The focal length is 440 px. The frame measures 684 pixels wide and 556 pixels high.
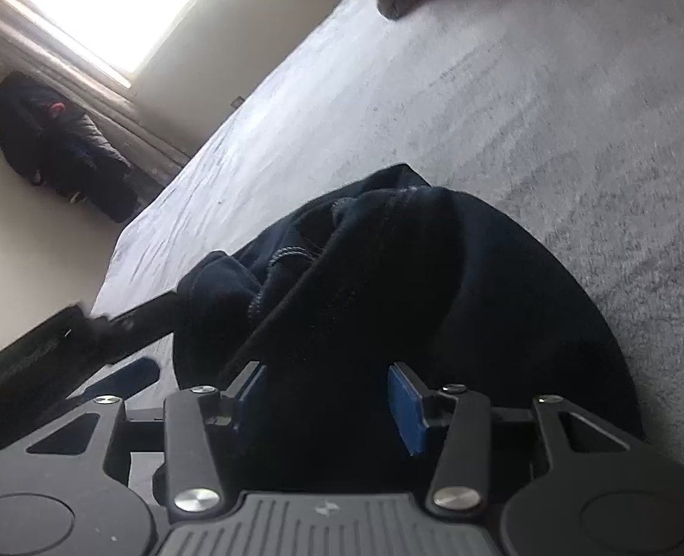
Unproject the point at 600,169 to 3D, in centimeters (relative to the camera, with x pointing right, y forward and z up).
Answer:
(16.4, 23.8, 6.7)

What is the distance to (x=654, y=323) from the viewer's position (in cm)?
17.1

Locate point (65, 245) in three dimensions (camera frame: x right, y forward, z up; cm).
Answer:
(-153.2, 209.0, 17.2)

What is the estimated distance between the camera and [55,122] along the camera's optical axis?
6.125 ft

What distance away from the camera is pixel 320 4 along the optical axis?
202.7 cm

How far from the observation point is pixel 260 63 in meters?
2.234

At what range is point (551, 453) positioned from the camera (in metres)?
0.067

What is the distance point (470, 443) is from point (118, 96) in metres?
2.697

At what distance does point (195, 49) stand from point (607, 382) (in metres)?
2.558

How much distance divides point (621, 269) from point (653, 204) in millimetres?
45

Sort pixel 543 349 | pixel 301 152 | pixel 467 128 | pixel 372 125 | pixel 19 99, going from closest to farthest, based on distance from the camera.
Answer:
pixel 543 349 < pixel 467 128 < pixel 372 125 < pixel 301 152 < pixel 19 99

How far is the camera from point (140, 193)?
7.885 feet

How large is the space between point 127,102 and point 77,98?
0.311 m

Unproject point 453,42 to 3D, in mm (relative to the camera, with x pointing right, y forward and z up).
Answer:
(142, 480, 292)

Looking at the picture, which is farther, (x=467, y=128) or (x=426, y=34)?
(x=426, y=34)

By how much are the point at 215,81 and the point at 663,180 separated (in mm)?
2500

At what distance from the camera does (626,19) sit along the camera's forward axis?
10.52 inches

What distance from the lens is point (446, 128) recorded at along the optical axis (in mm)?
395

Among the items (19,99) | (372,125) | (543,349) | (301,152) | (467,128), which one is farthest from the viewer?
(19,99)

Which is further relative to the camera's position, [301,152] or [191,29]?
[191,29]

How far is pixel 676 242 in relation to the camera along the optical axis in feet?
0.584

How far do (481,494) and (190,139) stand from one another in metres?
2.738
